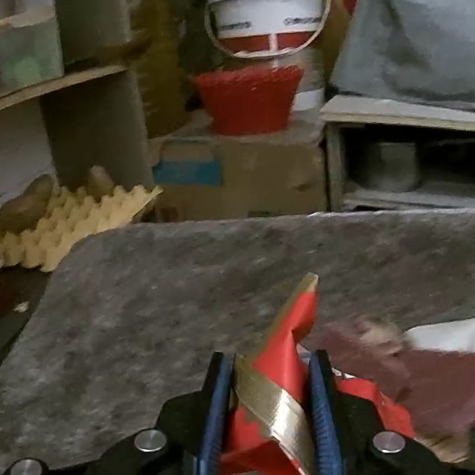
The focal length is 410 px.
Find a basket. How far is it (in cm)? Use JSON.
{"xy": [251, 100], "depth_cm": 75.1}
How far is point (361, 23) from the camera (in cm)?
83.2
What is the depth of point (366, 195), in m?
0.899
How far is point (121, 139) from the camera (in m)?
0.764
